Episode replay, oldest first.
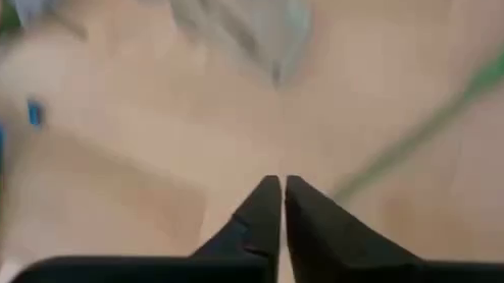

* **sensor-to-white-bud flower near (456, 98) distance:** 185 mm
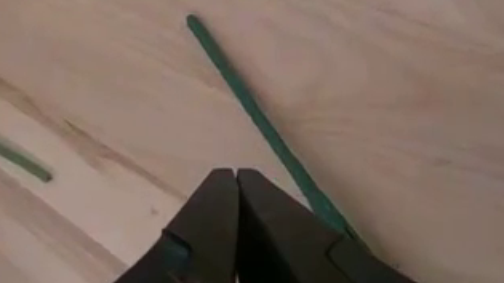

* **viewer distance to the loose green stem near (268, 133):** 186 mm
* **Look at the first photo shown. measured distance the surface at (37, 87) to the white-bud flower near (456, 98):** 441 mm
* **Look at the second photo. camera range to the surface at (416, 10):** 157 mm
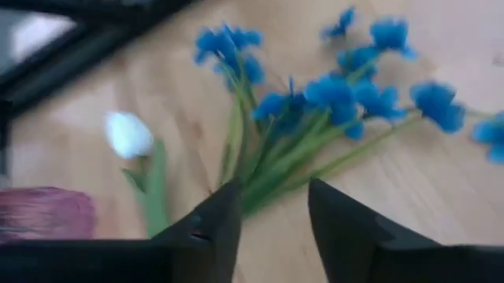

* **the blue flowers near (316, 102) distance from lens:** 164 mm
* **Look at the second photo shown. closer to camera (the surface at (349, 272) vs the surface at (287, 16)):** the surface at (349, 272)
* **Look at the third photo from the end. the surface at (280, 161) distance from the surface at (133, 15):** 217 mm
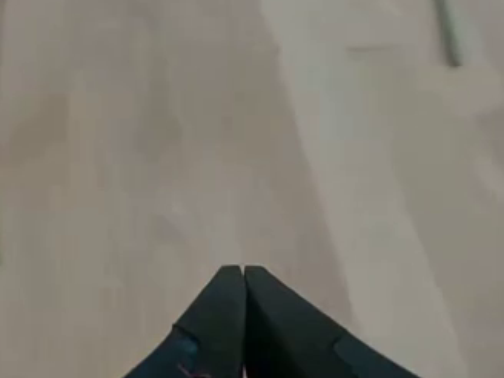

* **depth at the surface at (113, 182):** 286 mm
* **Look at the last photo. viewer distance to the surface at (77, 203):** 278 mm
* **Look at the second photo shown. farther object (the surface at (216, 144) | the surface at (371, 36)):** the surface at (216, 144)
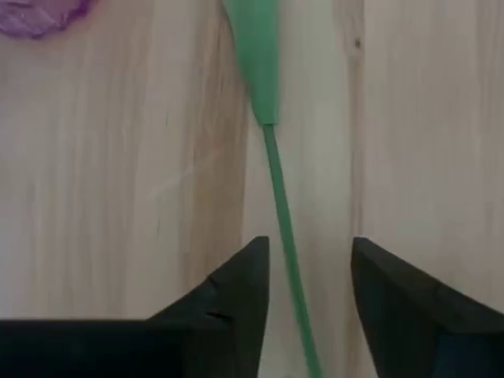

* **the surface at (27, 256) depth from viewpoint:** 147 mm
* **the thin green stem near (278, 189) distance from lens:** 133 mm
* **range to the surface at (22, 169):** 152 mm
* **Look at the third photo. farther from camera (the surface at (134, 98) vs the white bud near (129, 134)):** the surface at (134, 98)
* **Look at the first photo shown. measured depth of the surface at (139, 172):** 302 mm
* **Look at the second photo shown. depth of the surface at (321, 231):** 78 mm
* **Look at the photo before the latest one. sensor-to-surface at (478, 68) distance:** 343 mm
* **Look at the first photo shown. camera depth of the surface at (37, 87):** 402 mm
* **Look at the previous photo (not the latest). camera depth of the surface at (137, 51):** 335 mm
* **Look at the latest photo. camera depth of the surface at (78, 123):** 151 mm
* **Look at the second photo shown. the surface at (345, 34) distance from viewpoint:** 171 mm
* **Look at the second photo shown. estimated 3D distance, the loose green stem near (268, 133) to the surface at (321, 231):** 109 mm
